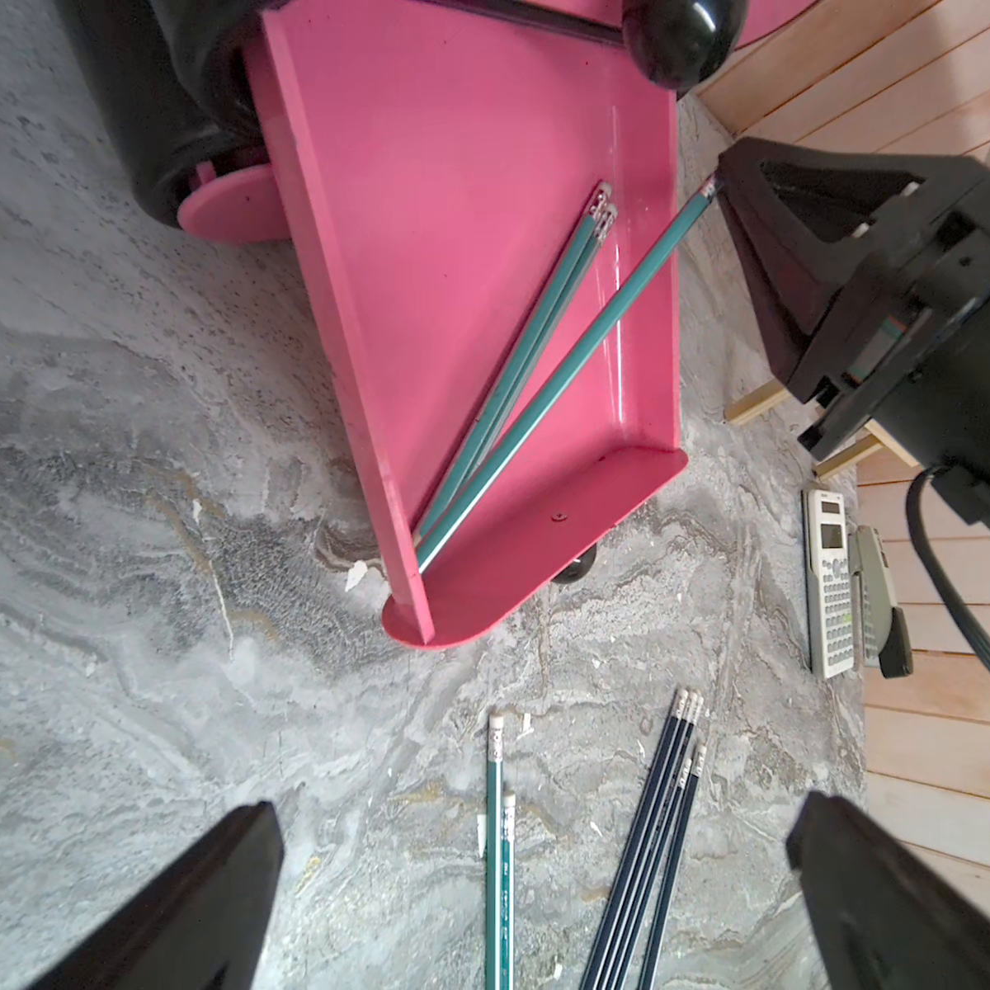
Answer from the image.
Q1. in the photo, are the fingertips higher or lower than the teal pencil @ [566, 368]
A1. Lower

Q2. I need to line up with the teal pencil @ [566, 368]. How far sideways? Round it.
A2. Right: 1cm

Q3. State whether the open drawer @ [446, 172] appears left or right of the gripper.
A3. Left

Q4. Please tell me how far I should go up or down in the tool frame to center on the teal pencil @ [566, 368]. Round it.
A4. Up: 4cm

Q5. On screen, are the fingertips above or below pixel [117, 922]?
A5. Above

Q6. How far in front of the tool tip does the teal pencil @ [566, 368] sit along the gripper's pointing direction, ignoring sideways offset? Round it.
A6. About 14cm

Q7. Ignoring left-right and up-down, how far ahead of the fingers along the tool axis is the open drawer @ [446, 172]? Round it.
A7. About 15cm

